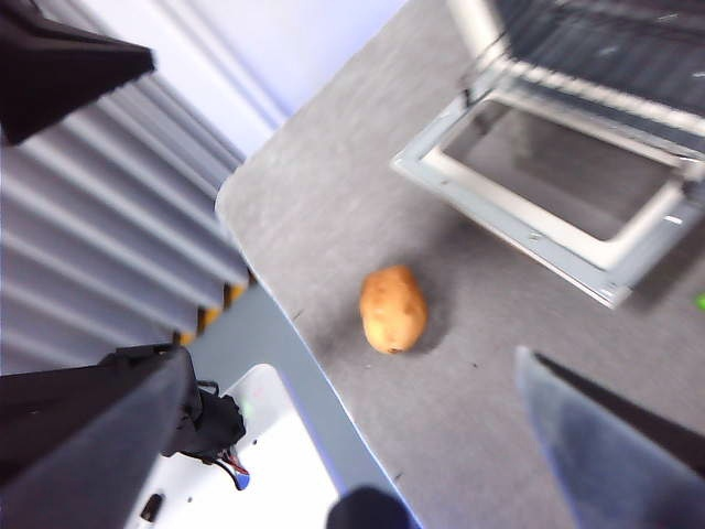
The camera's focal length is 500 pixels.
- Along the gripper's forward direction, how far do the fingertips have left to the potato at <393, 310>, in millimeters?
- ~294mm
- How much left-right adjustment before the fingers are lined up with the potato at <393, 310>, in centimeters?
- Right: 3.0cm
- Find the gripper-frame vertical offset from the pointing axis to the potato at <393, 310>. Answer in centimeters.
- Down: 13.3cm
